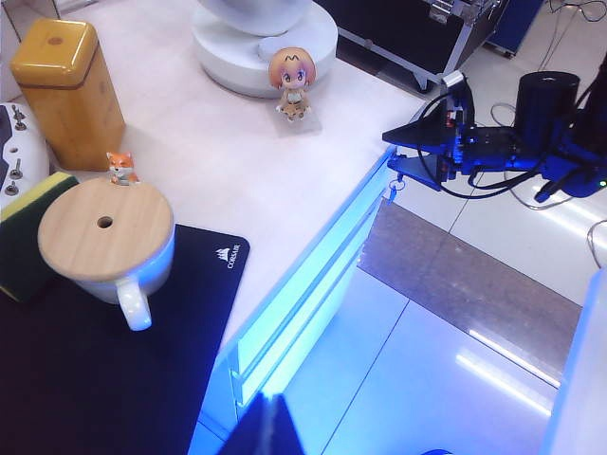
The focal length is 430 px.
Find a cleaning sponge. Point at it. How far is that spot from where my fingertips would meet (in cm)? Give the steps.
Where the fingertips would meet: at (269, 401), depth ≈ 9.5 cm
Cleaning sponge: at (29, 237), depth ≈ 37.3 cm
Forward = object depth − fingertip depth = 37.3 − 9.5 = 27.8 cm
Right of the fingertips ≈ -23.4 cm
Down from the fingertips ≈ -3.0 cm
Straight-line distance = √(forward² + right² + down²) = √(27.8² + (-23.4)² + (-3.0)²) = 36.5 cm
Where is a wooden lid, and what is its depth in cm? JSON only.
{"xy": [105, 227], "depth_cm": 36.4}
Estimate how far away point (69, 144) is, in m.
0.458
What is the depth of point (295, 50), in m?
0.501
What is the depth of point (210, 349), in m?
0.390
